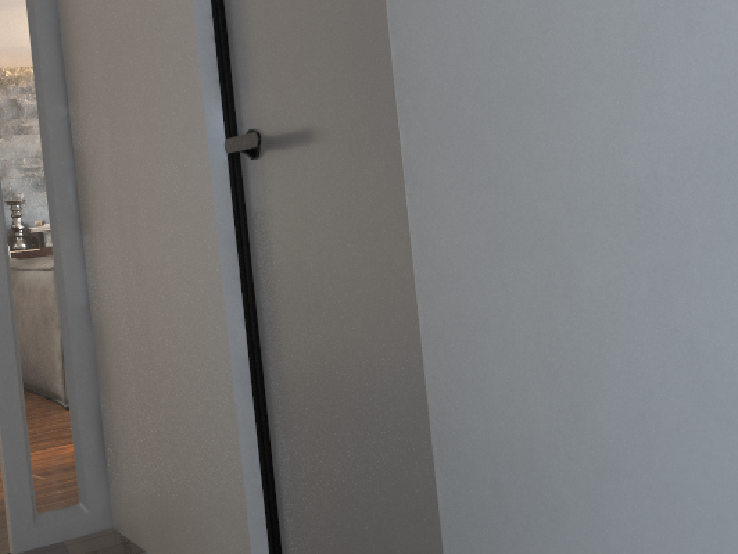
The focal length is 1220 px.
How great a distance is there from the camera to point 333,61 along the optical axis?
2.02 m

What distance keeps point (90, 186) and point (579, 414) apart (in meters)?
2.37

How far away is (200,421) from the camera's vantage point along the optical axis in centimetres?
268

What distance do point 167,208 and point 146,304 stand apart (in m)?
0.32

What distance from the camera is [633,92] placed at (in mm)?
1009

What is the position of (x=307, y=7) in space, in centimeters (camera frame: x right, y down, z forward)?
(-11, -46, 209)

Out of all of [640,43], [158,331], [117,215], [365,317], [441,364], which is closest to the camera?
[640,43]

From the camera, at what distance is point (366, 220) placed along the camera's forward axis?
6.52 ft

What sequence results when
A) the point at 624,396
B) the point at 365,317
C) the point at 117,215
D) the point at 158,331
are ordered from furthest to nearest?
1. the point at 117,215
2. the point at 158,331
3. the point at 365,317
4. the point at 624,396

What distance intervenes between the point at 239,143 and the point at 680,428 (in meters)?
1.42

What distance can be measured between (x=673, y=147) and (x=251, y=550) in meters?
1.72

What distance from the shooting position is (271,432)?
2465 mm

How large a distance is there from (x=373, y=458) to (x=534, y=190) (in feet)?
3.30

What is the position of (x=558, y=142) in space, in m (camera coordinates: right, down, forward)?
(0.17, -0.12, 1.11)

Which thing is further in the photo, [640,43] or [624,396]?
[624,396]

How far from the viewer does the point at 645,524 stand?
1.07 metres

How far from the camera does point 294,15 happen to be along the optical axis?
2136mm

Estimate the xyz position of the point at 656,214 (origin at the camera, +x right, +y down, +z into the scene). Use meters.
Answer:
(0.24, -0.05, 1.00)

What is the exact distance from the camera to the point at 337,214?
2.08m

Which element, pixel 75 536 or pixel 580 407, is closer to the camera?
pixel 580 407

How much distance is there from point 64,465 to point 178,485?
661 mm

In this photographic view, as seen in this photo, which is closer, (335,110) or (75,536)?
(335,110)

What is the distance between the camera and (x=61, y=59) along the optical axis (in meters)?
3.40
